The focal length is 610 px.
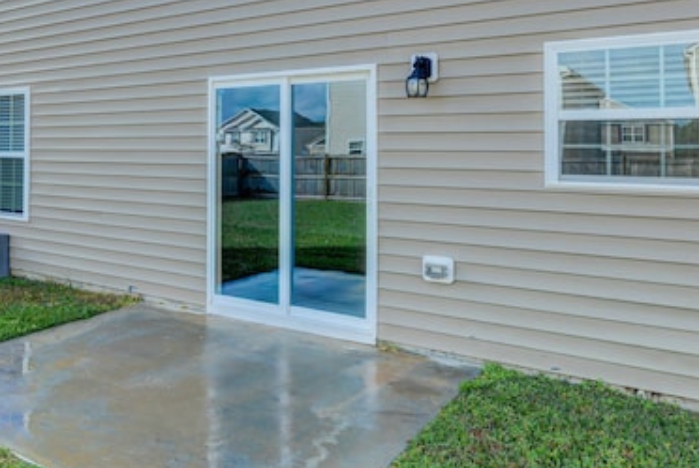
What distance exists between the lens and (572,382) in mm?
4223

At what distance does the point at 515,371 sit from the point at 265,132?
268cm

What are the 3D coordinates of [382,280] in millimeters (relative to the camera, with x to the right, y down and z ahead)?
(229, 343, 4790)

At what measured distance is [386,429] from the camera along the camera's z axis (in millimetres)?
3463

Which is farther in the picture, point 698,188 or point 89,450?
point 698,188

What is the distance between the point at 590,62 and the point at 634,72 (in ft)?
0.82

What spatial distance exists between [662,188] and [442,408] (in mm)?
1844

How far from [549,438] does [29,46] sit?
652cm

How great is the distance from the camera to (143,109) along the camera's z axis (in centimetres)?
581

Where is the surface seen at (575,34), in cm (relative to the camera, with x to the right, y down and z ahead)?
(143, -128, 403)

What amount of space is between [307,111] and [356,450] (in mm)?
2754

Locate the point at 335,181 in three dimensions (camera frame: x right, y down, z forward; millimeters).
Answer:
(-126, -433, 4966)

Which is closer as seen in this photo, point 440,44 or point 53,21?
point 440,44

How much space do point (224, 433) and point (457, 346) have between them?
1894mm

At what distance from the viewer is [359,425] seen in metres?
3.51

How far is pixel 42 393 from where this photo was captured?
3726 millimetres

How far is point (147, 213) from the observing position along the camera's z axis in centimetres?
591

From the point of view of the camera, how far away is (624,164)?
4023 mm

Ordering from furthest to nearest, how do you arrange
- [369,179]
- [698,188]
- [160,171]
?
[160,171] → [369,179] → [698,188]

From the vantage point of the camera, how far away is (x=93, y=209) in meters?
6.26

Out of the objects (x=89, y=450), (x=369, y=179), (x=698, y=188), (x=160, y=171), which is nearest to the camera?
(x=89, y=450)

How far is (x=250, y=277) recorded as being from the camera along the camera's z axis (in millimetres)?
5491

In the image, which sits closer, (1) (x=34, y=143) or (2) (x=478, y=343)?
(2) (x=478, y=343)
